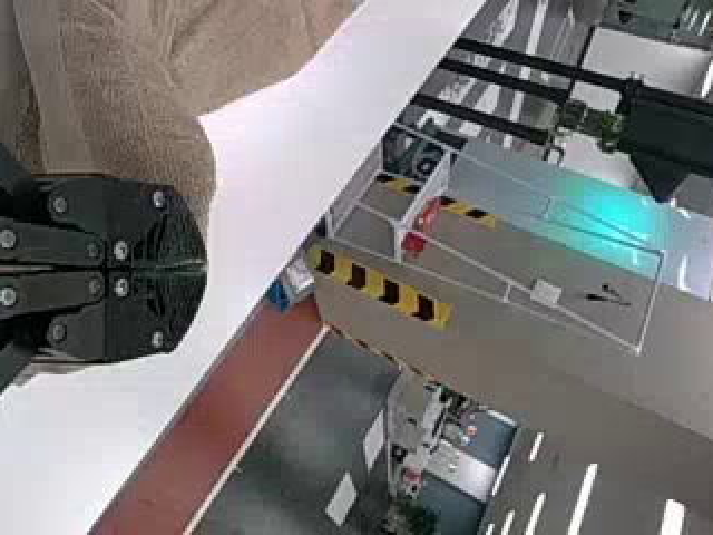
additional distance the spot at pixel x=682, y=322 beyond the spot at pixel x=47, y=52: 191 cm
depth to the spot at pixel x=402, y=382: 693 cm
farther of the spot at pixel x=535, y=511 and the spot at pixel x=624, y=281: the spot at pixel x=535, y=511
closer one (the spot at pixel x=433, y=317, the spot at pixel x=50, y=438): the spot at pixel x=50, y=438
